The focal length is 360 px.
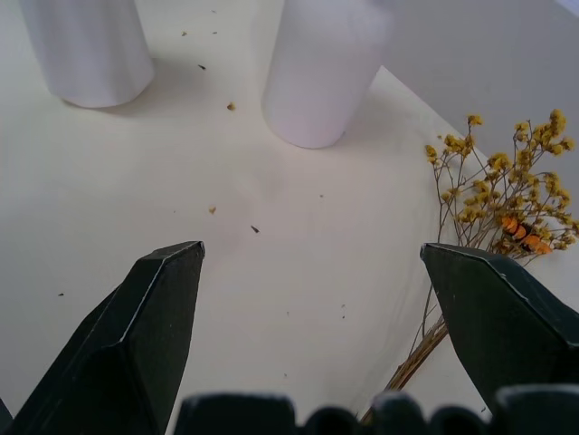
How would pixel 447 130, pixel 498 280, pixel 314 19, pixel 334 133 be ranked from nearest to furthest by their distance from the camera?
pixel 498 280 → pixel 314 19 → pixel 334 133 → pixel 447 130

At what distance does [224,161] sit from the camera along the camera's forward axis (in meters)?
0.292

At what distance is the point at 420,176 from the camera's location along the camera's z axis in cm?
35.1

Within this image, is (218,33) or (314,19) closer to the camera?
(314,19)

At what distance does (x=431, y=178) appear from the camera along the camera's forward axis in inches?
13.98

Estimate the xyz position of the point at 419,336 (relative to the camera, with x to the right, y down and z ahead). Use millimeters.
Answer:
(101, 90, 267)

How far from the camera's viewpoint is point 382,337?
0.258m

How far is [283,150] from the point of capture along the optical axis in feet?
1.039

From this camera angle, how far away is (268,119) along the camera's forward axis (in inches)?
12.58

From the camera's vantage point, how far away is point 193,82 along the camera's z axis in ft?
1.057

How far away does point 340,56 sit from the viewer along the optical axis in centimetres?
23.1

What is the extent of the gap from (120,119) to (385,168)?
237 mm

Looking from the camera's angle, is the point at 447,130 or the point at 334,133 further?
the point at 447,130

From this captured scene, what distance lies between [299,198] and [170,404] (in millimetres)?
233

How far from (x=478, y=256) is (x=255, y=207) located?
0.697 ft

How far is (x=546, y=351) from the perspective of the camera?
0.061m

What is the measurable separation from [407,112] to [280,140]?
16.9 cm

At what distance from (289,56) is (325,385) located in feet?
0.747

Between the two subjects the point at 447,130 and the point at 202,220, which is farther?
the point at 447,130

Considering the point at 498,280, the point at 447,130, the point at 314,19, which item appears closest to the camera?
the point at 498,280

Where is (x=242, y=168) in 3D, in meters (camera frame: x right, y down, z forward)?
(-0.034, -0.040, 0.295)

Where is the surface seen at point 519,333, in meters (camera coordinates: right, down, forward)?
(0.044, 0.022, 0.066)

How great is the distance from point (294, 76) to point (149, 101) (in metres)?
0.125
